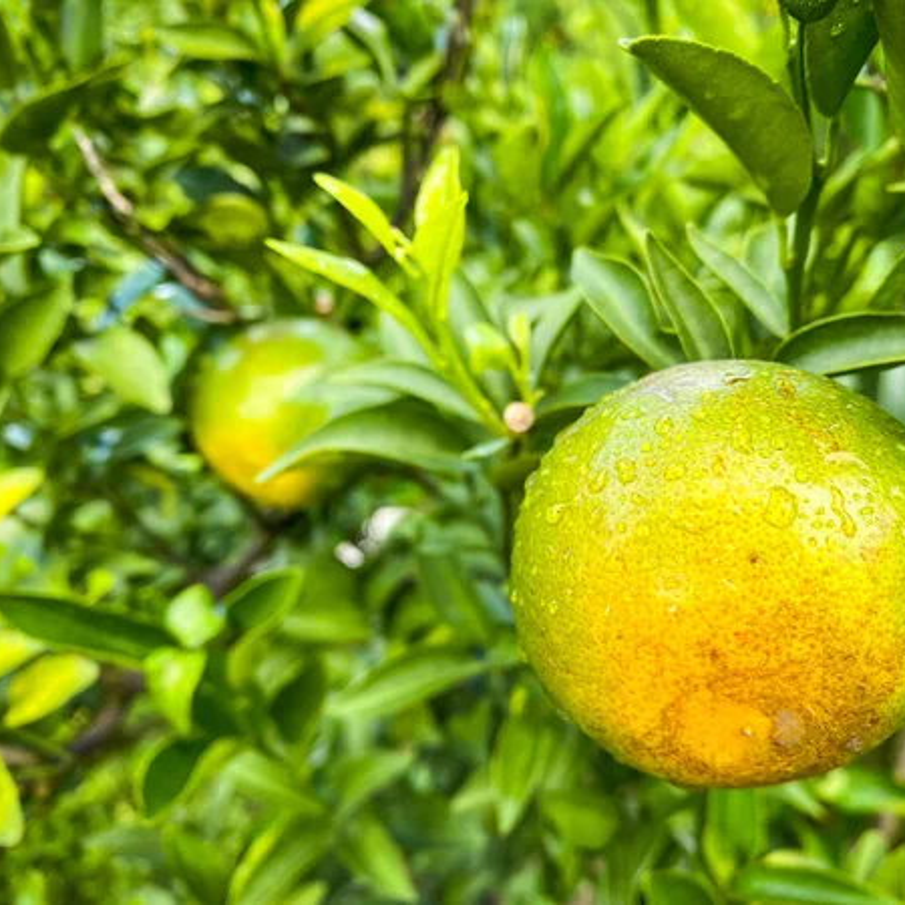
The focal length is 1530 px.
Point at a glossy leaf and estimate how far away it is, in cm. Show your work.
Pixel: (739, 113)
Opposite edges: (654, 37), (809, 184)
Span in the image = √((809 − 654)² + (184 − 37)²) = 214 px
Actual span ≈ 3.4 cm
Distance from the camera = focal length × actual span / span in the image = 1530 × 3.4 / 214 = 24.3 cm
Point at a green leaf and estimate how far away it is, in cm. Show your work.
Pixel: (381, 441)
Opposite edges: (258, 475), (459, 439)
Span in the image = √((459 − 258)² + (475 − 439)²) = 204 px
Actual span ≈ 4.2 cm
Distance from the camera = focal length × actual span / span in the image = 1530 × 4.2 / 204 = 31.5 cm
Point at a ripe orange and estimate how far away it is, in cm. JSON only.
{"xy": [739, 576], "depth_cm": 23.0}
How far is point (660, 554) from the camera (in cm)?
23.1
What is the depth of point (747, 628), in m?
0.23
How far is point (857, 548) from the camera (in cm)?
23.1
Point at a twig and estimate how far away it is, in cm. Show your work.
Pixel: (153, 238)
Opposite edges: (73, 127), (226, 322)
Span in the image = √((226 − 73)² + (322 − 127)²) = 248 px
Actual span ≈ 6.6 cm
Distance from the camera = focal length × actual span / span in the image = 1530 × 6.6 / 248 = 40.7 cm
